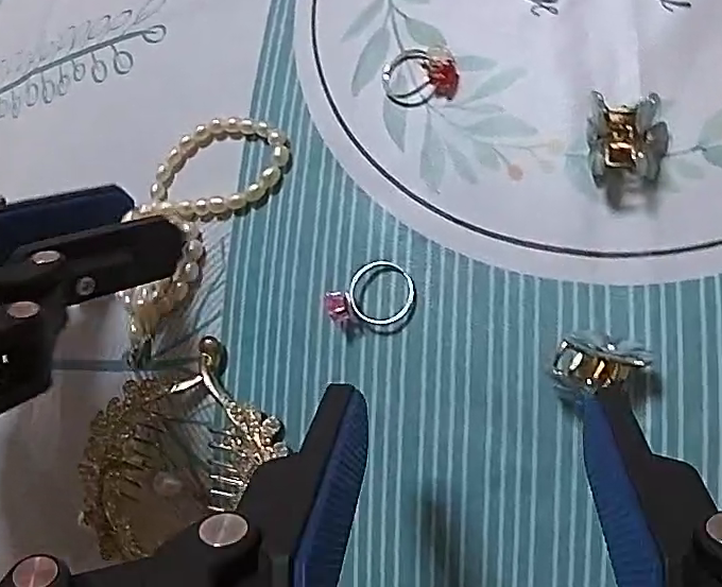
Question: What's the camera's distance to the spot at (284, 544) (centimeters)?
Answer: 8.0cm.

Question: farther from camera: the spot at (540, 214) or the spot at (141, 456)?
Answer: The spot at (141, 456).

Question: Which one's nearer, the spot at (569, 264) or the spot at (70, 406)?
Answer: The spot at (569, 264).

